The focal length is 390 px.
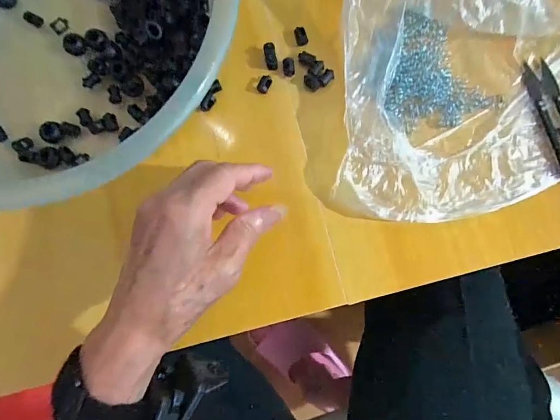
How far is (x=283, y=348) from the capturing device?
2.424 ft

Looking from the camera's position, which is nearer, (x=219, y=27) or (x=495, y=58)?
(x=219, y=27)

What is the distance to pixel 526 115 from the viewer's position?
0.306m

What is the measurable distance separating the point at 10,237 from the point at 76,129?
0.328 ft

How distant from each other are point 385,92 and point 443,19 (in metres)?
0.093

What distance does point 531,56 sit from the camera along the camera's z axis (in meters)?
0.314

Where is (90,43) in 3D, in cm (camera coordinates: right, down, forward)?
(-15.8, -13.9, 33.6)

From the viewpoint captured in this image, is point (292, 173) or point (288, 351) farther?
point (288, 351)

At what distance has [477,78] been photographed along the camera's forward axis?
12.51 inches

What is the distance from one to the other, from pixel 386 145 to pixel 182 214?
165mm

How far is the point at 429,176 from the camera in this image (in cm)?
30.4

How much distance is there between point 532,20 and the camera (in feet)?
1.012

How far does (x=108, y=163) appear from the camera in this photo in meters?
0.243

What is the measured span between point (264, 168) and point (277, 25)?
0.480 feet

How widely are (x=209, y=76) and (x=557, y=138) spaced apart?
27.0cm

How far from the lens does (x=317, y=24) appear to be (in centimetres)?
33.4

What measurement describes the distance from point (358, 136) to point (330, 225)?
2.87 inches

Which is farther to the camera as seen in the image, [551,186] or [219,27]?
[551,186]

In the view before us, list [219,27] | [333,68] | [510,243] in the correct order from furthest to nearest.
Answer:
[333,68]
[510,243]
[219,27]

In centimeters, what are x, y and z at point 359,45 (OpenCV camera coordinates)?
(6.2, -12.8, 30.2)

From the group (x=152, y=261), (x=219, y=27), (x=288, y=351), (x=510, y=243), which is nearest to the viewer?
(x=152, y=261)

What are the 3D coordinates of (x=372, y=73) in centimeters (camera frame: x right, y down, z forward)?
(7.2, -10.6, 30.0)

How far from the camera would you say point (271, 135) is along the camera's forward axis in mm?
326
